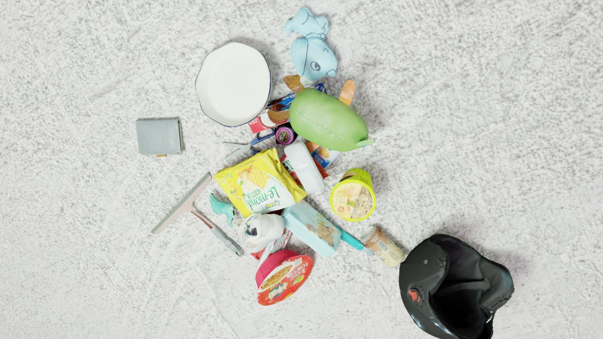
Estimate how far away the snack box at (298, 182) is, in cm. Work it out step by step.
Edges: (280, 159), (328, 176)
Physical span ≈ 13.1 cm
Span in pixels = √((328 - 280)² + (176 - 159)²) = 51 px
Focal length ≈ 430 px
Distance = focal length · physical span / span in pixels = 430 · 13.1 / 51 = 110.5 cm
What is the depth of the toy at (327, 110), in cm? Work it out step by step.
Edges: (284, 78), (373, 141)
Physical span ≈ 25.2 cm
Span in pixels = √((373 - 284)² + (141 - 78)²) = 109 px
Distance = focal length · physical span / span in pixels = 430 · 25.2 / 109 = 99.4 cm
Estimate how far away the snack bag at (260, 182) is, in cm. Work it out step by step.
Edges: (213, 176), (306, 195)
Physical span ≈ 24.8 cm
Span in pixels = √((306 - 213)² + (195 - 176)²) = 95 px
Distance = focal length · physical span / span in pixels = 430 · 24.8 / 95 = 112.3 cm
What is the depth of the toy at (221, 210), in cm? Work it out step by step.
Edges: (210, 193), (231, 226)
Physical span ≈ 11.1 cm
Span in pixels = √((231 - 210)² + (226 - 193)²) = 39 px
Distance = focal length · physical span / span in pixels = 430 · 11.1 / 39 = 122.4 cm
